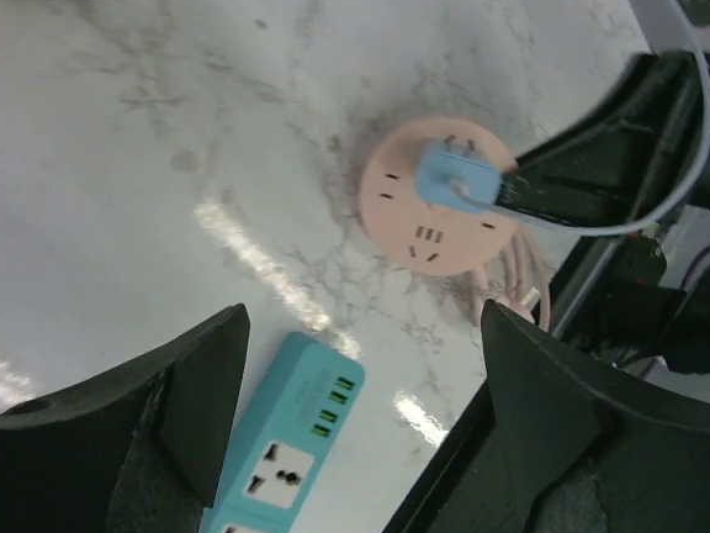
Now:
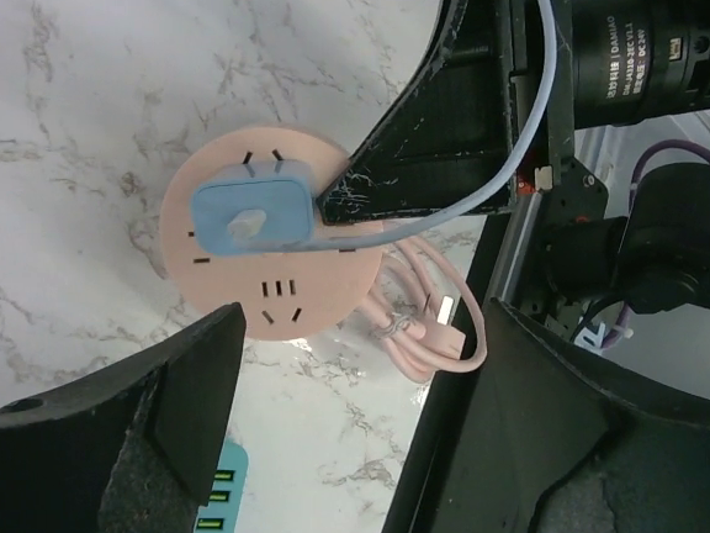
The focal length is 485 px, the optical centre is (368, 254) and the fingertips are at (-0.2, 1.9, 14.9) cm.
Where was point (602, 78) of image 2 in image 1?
out of view
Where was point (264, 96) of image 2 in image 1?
[441, 105]
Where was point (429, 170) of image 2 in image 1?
[570, 194]
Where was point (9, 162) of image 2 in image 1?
[265, 101]
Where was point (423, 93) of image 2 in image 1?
[593, 142]
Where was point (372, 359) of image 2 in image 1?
[455, 337]
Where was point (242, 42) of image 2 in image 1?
[438, 58]
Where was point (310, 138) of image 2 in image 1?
[497, 141]
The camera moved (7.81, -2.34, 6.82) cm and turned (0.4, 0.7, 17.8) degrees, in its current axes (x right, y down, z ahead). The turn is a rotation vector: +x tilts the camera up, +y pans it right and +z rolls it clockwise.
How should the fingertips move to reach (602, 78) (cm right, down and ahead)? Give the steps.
Match in image 1: out of view, so can't triangulate
Depth by eye ≈ 18.1 cm
Right of the camera = (x − centre x) × depth ÷ focal length = (602 − 368) × 18.1 ÷ 485 = 8.7 cm
Down from the camera = (y − centre y) × depth ÷ focal length = (78 − 254) × 18.1 ÷ 485 = -6.6 cm
From the fingertips = (right, down, depth) − fingertips = (8.7, -6.6, 18.1) − (-0.2, 1.9, 14.9) = (8.9, -8.5, 3.2) cm
Between the fingers? no
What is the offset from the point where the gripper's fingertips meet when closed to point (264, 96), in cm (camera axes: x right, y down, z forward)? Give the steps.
Match in image 1: (441, 105)
Lens distortion: small
With the camera's turn undone = (441, 105) rotated by (-0.4, -0.7, -17.8) degrees = (387, 95)
Parallax in x = 387 − 264 = 123 px
Pixels from centre = 387 − 368 = 19 px
Depth = (focal length × move right − pixels from centre × move ahead) ÷ parallax = (485 × 7.81 − 19 × 6.82) ÷ 123 = (3787.85 − 129.58) ÷ 123 = 3658.27 ÷ 123 = 29.7 cm
Right of the camera = (x − centre x) × depth ÷ focal length = (264 − 368) × 29.7 ÷ 485 = -6.4 cm
Down from the camera = (y − centre y) × depth ÷ focal length = (96 − 254) × 29.7 ÷ 485 = -9.7 cm
From the fingertips = (right, down, depth) − fingertips = (-6.4, -9.7, 29.7) − (-0.2, 1.9, 14.9) = (-6.2, -11.6, 14.8) cm
Between the fingers? no
